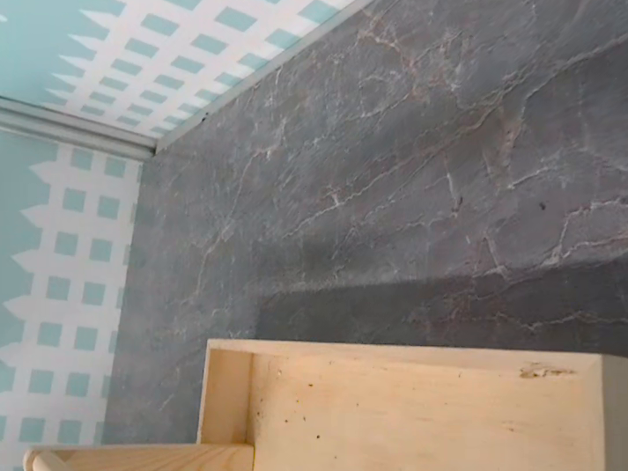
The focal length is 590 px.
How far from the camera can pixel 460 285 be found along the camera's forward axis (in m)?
0.292

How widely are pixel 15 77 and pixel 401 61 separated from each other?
1.788 feet

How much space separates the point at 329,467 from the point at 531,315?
6.10 inches

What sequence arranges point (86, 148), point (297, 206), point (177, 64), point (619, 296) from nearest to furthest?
point (619, 296) → point (297, 206) → point (177, 64) → point (86, 148)

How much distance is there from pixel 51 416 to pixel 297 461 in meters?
0.563

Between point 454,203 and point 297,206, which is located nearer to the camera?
point 454,203

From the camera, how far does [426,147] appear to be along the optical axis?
32.8 cm

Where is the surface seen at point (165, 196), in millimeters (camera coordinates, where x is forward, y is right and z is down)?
(729, -190, -47)

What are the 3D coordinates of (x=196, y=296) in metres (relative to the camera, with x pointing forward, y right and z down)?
(0.578, -0.118, 0.055)

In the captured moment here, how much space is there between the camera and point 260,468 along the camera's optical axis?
0.416 meters

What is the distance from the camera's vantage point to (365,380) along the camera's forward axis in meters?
0.333

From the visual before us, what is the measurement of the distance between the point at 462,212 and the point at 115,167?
2.267 feet

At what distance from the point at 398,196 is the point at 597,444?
17.8 cm

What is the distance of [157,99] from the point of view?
0.721 metres

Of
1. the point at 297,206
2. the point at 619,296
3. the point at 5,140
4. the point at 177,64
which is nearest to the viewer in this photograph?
the point at 619,296

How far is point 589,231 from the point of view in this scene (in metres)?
0.241

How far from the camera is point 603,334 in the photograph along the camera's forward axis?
229mm

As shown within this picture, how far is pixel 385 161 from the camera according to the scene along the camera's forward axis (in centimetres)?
35.6

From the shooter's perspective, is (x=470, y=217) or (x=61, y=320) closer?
(x=470, y=217)

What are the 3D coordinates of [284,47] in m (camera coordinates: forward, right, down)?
(0.543, -0.030, -0.164)

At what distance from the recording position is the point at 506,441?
251 millimetres

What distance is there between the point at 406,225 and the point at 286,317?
0.132 meters
